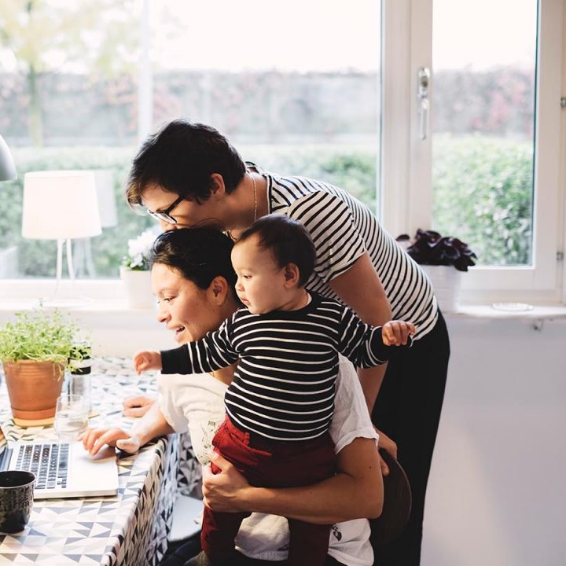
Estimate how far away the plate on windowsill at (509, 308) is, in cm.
270.5
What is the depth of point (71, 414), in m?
1.908
